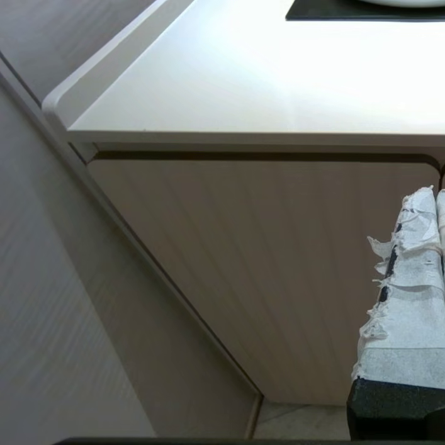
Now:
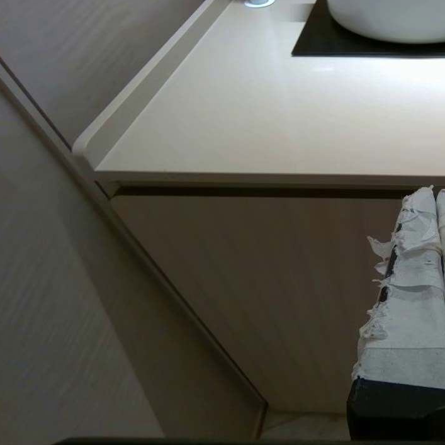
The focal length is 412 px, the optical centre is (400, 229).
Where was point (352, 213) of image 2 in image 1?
[348, 177]
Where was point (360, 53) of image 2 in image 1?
[359, 17]
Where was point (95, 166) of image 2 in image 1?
[69, 125]
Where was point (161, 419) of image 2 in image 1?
[149, 411]
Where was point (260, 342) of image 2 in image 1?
[253, 327]
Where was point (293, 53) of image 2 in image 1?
[288, 16]
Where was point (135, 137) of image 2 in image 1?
[114, 97]
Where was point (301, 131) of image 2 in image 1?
[294, 90]
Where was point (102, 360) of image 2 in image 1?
[82, 342]
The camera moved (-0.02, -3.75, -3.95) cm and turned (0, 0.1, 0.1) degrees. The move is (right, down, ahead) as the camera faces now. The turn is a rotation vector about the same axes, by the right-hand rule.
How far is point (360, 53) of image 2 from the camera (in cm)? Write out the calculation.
In image 1: (359, 17)
Lens distortion: small
Corrected for the turn = (359, 17) rotated by (0, -0.1, -0.1) degrees = (358, 17)
Parallax in y = 17 - 53 = -36 px
Pixels from centre = 17 - 229 = -212 px
Depth = (focal length · move down - pixels from centre · move ahead) / parallax = (412 · (-3.75) - (-212) · (-3.95)) / (-36) = (-1545 - 837.4) / (-36) = -2382.4 / (-36) = 66.2 cm
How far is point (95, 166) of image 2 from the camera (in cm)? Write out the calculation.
In image 1: (69, 125)
Lens distortion: too large to triangulate
Depth ≈ 47.3 cm
